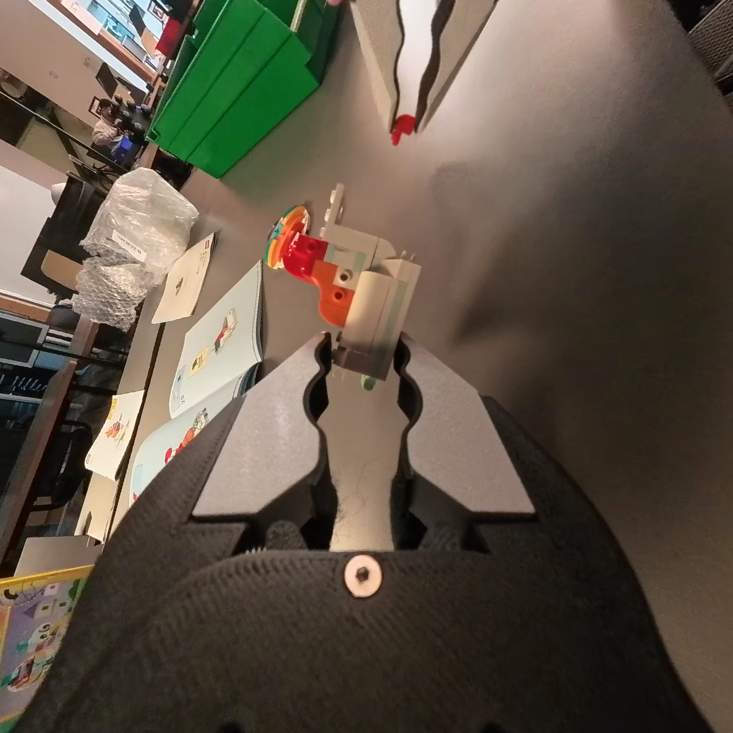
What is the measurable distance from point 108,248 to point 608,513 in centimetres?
74.0

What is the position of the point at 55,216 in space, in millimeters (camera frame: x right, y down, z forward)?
(-1555, -751, 1538)

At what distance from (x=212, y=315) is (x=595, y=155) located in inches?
14.62

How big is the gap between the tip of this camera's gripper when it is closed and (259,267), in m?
0.226

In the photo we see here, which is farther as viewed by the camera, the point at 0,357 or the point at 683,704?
the point at 0,357

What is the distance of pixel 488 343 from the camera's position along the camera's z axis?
5.71 inches

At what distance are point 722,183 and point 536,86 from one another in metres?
0.113

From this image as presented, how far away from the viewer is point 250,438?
80mm

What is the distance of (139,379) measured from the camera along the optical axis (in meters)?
0.497

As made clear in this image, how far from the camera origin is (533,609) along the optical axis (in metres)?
0.047

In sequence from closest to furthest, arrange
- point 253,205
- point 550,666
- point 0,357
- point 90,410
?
1. point 550,666
2. point 253,205
3. point 0,357
4. point 90,410

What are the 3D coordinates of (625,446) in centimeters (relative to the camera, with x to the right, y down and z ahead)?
(8.8, 2.7, 10.5)

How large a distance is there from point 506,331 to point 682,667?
0.381 ft

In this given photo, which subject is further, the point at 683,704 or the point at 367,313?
the point at 367,313

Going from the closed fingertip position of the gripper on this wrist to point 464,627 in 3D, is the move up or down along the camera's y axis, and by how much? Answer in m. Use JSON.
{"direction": "down", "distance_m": 0.053}

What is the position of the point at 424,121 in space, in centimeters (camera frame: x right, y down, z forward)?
(3.5, -14.9, 18.7)

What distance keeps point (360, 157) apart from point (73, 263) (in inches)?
104.98

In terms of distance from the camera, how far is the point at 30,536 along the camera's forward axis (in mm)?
3301

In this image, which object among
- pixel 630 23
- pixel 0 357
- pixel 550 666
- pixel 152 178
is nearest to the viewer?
pixel 550 666

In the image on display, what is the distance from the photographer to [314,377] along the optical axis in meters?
0.102

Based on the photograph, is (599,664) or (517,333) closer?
(599,664)

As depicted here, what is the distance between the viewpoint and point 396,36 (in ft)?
0.486

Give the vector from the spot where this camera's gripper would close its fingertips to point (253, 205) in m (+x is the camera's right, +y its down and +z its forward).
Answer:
(-0.143, -0.187, 0.236)

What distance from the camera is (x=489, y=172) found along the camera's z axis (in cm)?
17.2

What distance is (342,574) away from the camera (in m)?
0.050

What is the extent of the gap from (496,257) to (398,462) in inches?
4.54

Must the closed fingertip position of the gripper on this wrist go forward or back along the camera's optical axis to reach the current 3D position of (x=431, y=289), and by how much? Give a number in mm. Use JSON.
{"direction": "forward", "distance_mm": 23}
